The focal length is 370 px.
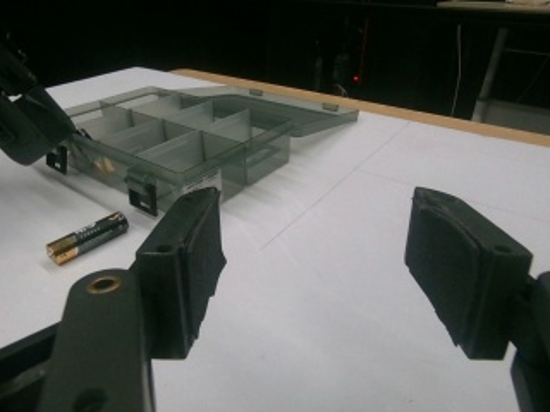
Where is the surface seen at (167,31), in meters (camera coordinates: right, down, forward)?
(-0.343, -0.559, 1.200)

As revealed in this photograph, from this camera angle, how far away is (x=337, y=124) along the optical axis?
1.360ft

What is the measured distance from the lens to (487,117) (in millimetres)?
1492

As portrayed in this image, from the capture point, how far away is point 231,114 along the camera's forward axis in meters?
0.364

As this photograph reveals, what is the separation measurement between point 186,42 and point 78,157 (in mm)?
1087

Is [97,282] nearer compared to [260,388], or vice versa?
[97,282]

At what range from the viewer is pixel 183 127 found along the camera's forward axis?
0.317 meters

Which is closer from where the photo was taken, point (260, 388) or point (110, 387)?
point (110, 387)

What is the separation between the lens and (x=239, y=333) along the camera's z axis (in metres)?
0.183

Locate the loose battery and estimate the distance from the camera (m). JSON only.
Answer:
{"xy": [88, 237], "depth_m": 0.235}

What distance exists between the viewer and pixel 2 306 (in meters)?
0.201

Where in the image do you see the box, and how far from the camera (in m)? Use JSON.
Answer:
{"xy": [186, 136], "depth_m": 0.296}

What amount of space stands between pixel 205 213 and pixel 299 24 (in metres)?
1.648

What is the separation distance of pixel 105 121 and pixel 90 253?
153 mm

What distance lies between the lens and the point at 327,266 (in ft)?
0.736

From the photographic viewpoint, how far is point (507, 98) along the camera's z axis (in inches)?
62.02

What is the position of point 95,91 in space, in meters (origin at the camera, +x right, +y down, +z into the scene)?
(-0.260, -0.166, 0.546)

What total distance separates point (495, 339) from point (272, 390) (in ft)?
0.351

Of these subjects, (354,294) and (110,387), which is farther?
(354,294)
